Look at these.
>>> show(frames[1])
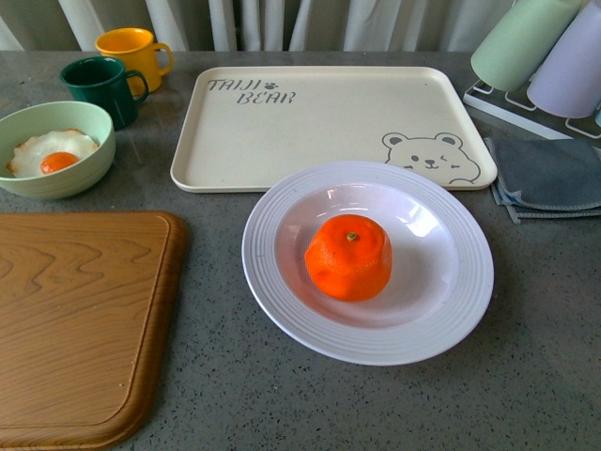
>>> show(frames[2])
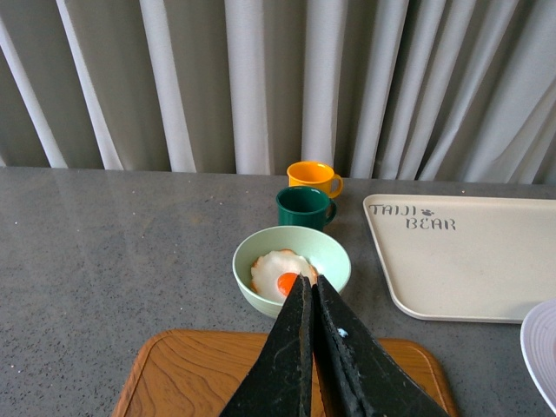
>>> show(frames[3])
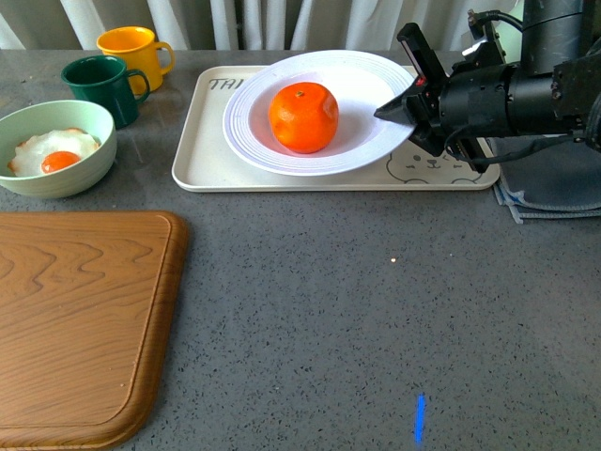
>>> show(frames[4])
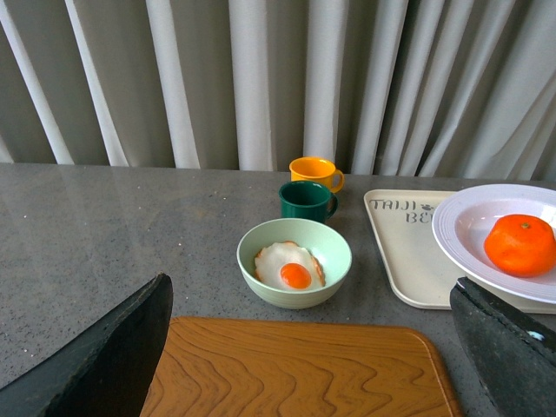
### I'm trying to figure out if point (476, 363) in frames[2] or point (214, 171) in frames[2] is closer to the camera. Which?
point (476, 363) in frames[2]

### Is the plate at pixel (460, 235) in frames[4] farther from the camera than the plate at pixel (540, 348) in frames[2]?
yep

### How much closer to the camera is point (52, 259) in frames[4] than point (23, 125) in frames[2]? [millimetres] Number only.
212

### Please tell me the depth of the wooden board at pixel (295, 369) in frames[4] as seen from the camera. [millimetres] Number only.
313

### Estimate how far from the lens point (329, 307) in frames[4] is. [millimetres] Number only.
390

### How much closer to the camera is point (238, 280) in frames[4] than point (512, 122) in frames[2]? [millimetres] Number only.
149

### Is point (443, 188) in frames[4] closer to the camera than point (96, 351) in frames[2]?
nope

